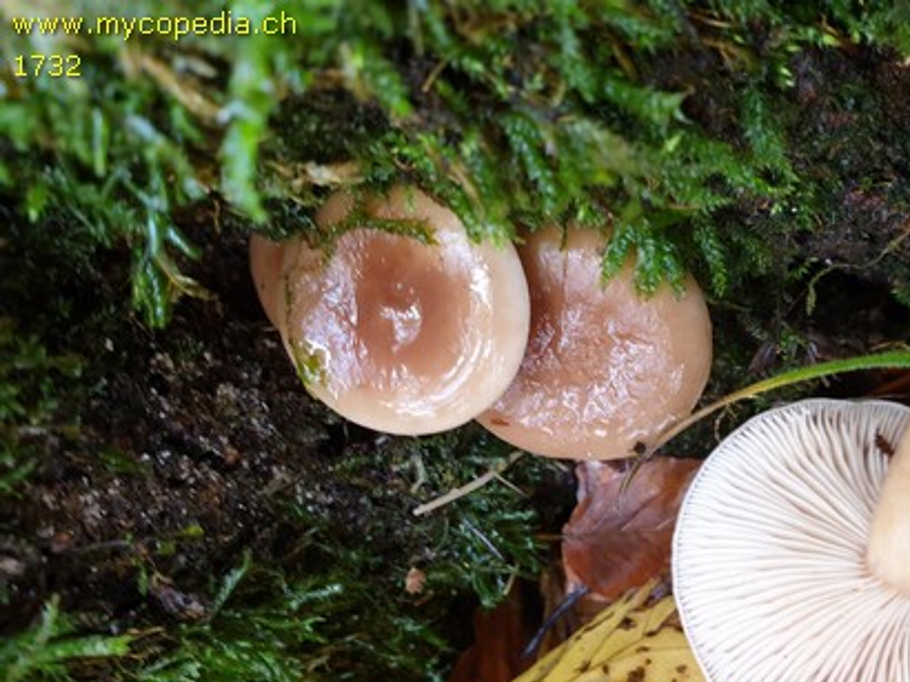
How far is the small stick from me, looking through this camera in cm? Reply in plain English. Answer: The small stick is at a depth of 24.1 centimeters.
For this photo, is the brown fallen leaf @ <484, 663> or the tilted mushroom @ <846, 569> closer to the camera? Reply in plain English. Answer: Looking at the brown fallen leaf @ <484, 663> and the tilted mushroom @ <846, 569>, what sits nearer the lens is the tilted mushroom.
What's the real length of the small stick, longest dimension in cm? Reply in plain English. Answer: Based on the photo, the length of the small stick is estimated at 2.0 centimeters.
